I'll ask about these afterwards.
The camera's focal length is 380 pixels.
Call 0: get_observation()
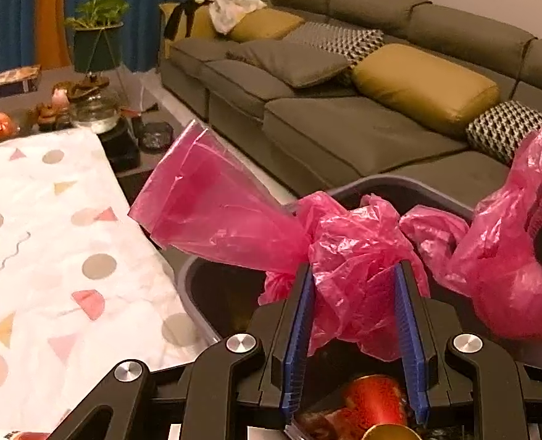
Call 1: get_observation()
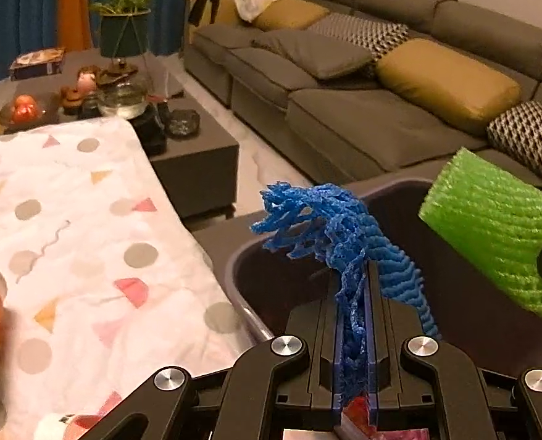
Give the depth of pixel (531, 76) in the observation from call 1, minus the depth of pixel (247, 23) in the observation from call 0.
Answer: -91 centimeters
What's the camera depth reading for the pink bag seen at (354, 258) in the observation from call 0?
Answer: 12 centimeters
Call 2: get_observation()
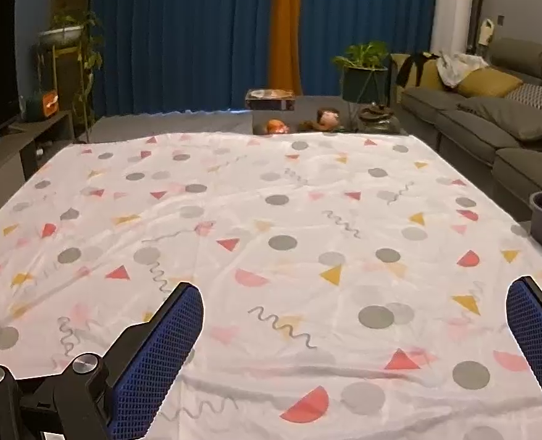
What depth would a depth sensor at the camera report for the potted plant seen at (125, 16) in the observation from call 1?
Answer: 101 centimeters
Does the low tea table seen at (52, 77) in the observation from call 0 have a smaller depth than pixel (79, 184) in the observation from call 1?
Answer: no
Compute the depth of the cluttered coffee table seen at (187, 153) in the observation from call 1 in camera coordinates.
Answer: 92 centimeters
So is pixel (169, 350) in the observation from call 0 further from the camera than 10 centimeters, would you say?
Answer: yes
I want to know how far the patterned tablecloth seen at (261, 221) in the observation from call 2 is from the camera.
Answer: 46 centimeters
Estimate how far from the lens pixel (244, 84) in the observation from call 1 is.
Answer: 174 centimeters
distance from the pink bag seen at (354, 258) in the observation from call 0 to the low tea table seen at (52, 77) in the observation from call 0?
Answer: 178 centimeters
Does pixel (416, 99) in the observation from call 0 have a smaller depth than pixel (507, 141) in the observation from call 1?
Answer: no
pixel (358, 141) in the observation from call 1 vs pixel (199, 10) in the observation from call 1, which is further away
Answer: pixel (199, 10) in the observation from call 1
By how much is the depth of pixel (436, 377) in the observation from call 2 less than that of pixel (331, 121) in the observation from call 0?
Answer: 104 centimeters
